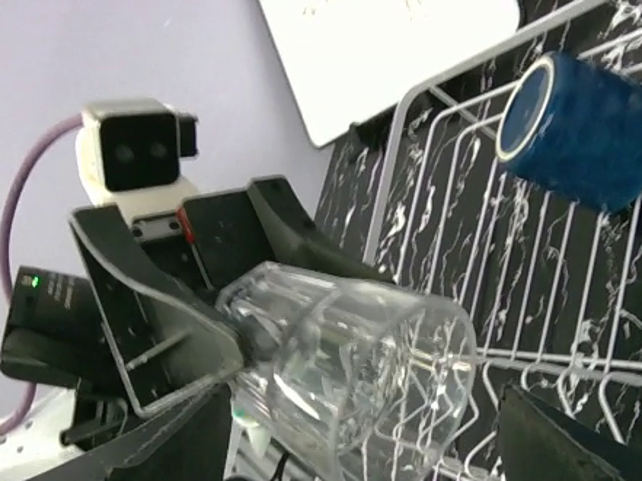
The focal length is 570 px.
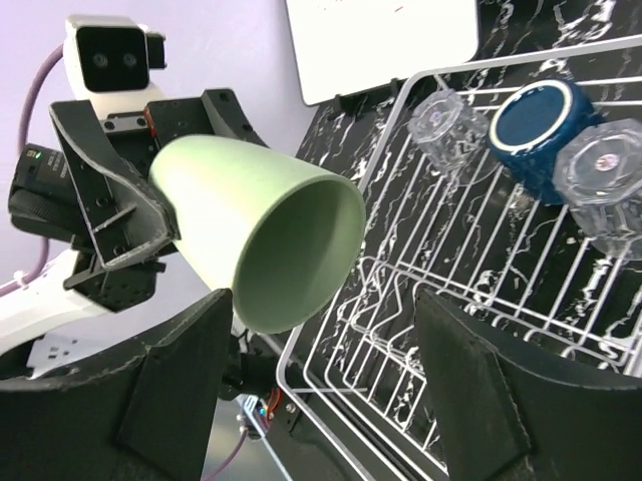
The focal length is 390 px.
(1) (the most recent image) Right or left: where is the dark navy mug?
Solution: right
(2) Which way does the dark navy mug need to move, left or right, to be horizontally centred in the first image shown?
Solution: left
